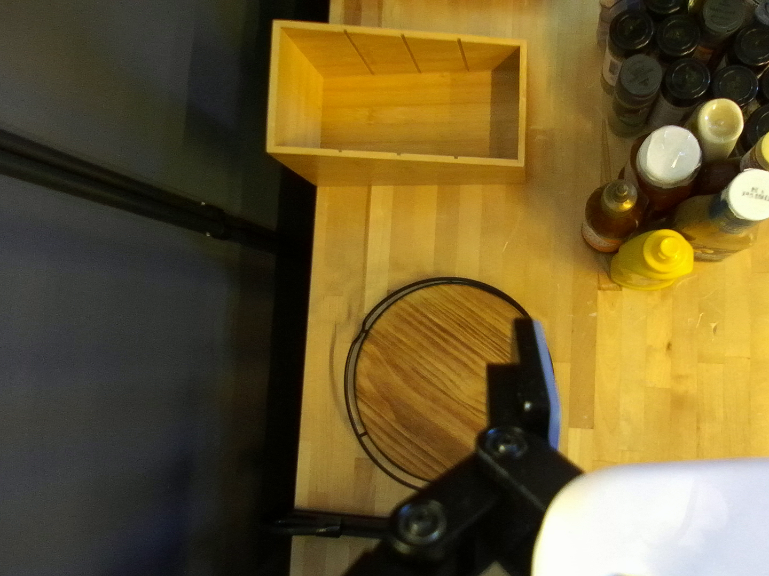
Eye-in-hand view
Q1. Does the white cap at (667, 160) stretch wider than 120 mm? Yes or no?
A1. No

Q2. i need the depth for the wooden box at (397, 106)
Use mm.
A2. 701 mm

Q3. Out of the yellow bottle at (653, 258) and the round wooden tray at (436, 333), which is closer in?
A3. The yellow bottle

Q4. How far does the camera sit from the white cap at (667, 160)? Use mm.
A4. 511 mm

